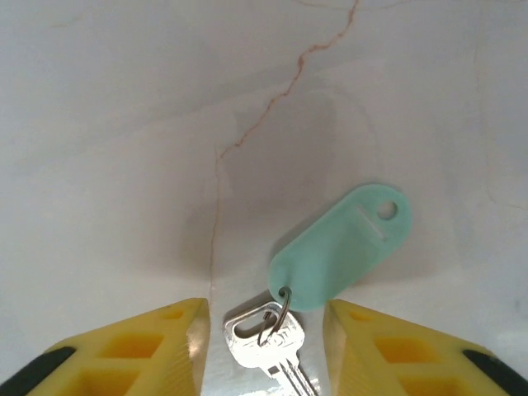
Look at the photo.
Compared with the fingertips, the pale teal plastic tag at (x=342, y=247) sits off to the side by 2.3 centimetres right.
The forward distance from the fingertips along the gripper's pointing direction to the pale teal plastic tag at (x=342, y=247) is 1.3 centimetres.
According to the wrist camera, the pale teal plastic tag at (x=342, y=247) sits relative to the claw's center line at 1.4 centimetres up.
